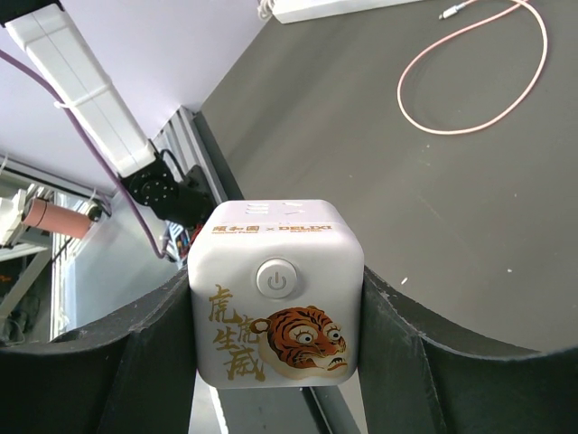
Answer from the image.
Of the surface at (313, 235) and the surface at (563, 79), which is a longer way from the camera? The surface at (563, 79)
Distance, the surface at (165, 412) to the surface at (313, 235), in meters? 0.061 m
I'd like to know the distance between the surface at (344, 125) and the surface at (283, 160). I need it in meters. 0.104 m
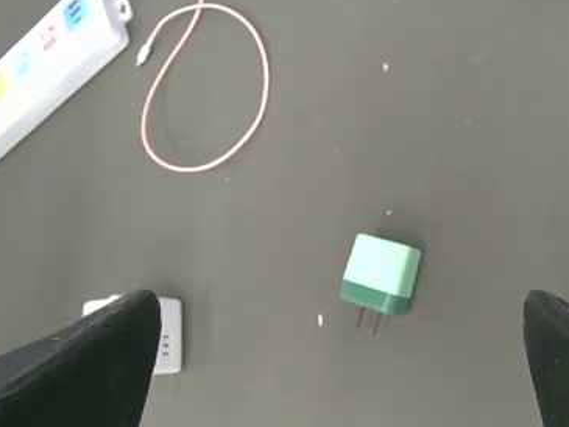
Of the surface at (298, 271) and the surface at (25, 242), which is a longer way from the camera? The surface at (25, 242)
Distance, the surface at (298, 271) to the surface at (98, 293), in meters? 0.214 m
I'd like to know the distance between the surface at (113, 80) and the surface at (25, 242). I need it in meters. 0.187 m
